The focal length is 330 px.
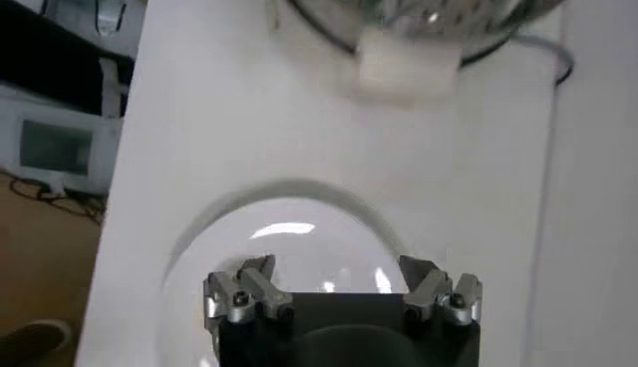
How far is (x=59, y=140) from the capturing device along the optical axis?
854 mm

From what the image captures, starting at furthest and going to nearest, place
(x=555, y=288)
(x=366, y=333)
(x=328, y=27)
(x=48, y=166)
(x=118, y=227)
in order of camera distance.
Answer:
(x=48, y=166), (x=555, y=288), (x=118, y=227), (x=328, y=27), (x=366, y=333)

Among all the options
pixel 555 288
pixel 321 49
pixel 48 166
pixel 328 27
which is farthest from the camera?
pixel 48 166

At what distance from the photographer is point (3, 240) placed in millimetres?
998

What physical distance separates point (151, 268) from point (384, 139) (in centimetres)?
34.9

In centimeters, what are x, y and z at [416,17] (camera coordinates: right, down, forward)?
(6.7, -11.9, 23.1)

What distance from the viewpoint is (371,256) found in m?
0.434

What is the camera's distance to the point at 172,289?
39.3 centimetres

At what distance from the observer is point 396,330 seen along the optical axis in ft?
0.451

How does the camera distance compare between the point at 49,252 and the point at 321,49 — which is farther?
the point at 49,252

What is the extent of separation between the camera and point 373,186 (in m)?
0.450

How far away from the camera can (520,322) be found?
47.2 centimetres

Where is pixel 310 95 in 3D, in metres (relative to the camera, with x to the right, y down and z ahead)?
(-0.017, -0.121, 0.442)

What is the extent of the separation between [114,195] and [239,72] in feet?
0.735

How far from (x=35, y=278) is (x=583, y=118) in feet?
4.678

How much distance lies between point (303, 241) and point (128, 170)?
240 mm

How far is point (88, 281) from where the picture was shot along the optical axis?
1.022 m

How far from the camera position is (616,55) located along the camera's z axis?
16.35 inches

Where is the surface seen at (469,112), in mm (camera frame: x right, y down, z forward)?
(213, -106, 473)

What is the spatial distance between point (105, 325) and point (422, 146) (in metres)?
0.473

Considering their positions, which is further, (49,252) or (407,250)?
(49,252)

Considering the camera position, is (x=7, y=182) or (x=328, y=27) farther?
(x=7, y=182)

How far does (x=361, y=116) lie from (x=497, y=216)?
0.248 meters
